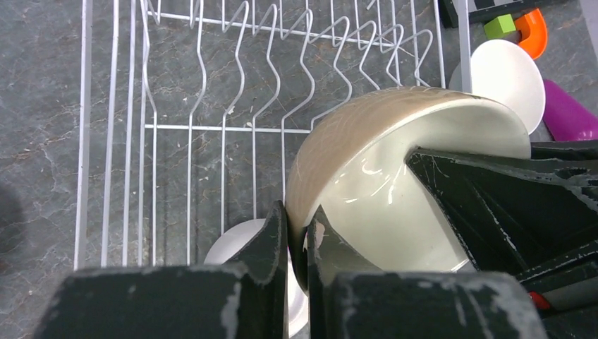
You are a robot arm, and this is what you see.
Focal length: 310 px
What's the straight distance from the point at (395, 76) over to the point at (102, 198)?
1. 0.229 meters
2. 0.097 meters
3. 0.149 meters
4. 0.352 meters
4
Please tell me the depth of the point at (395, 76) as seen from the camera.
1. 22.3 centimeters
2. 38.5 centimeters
2
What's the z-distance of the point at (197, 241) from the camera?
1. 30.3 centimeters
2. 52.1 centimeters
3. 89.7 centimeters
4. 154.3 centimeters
1
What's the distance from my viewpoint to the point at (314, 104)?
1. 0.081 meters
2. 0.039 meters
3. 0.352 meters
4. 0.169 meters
3
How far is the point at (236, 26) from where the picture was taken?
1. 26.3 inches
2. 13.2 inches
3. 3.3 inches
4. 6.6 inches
2
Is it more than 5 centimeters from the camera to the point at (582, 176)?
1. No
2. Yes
2
